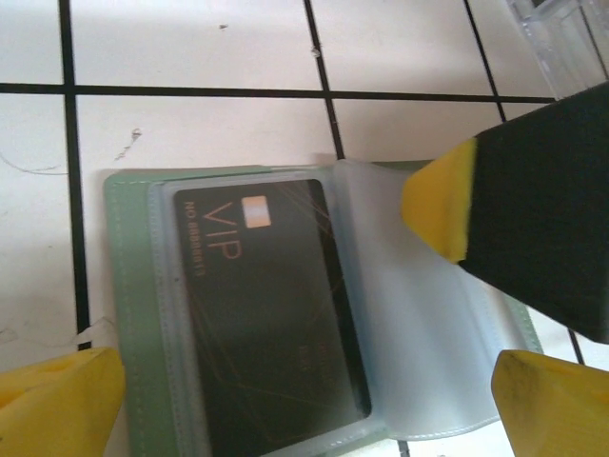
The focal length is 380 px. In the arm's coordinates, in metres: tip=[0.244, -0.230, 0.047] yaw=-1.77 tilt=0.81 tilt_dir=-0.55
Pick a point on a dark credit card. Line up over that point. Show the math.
Dark credit card: at (282, 368)
Where the gripper would land: (275, 362)
Offset right in the image ≈ 0.003 m
Offset up in the image ≈ -0.003 m
Image right, in the arm's axes = (cos(yaw), sin(yaw)) = (cos(-1.77), sin(-1.77)) = (-0.198, -0.980)
Image up, in the arm's axes = (-sin(yaw), cos(yaw)) = (0.980, -0.198)
Move = offset right × image right + offset up × image up = 0.003 × (-0.198, -0.980) + (-0.003) × (0.980, -0.198) = (-0.004, -0.002) m
Target = tip + move = (0.244, -0.230) + (-0.004, -0.002) = (0.240, -0.232) m
Distance to move = √((-0.004)² + (-0.002)²) = 0.004 m
Lined up before moving (within 0.02 m)? 0.004 < 0.02, so yes
